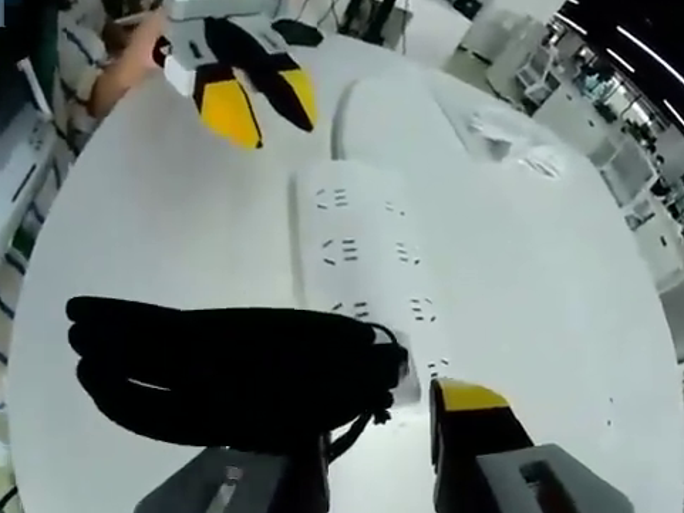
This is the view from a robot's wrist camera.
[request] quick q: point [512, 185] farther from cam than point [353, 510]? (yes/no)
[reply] Yes
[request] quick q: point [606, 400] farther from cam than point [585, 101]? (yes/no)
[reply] No
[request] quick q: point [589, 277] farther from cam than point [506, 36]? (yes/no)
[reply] No
